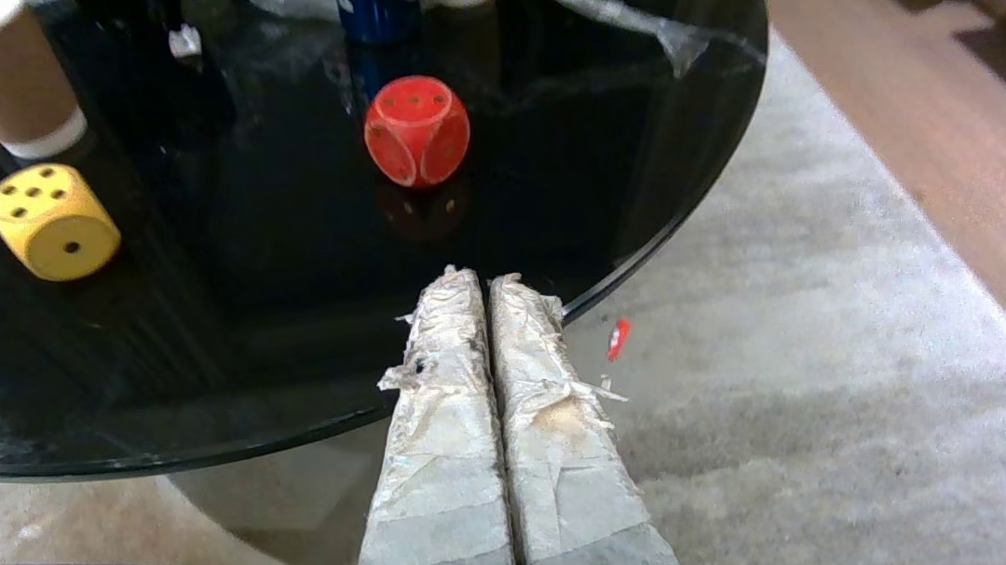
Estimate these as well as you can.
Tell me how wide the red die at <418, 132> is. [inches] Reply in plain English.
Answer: The span of the red die at <418, 132> from edge to edge is 2.6 in.
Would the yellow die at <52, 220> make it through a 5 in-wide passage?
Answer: Yes.
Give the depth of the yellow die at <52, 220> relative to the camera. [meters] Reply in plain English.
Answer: Relative to the camera, the yellow die at <52, 220> sits at a depth of 0.328 m.
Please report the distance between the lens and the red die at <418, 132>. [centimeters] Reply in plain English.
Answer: The red die at <418, 132> sits 35.2 cm from the camera.
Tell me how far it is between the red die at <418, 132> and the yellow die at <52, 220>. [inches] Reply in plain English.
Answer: The yellow die at <52, 220> lies at a distance from the red die at <418, 132> of about 8.2 in.
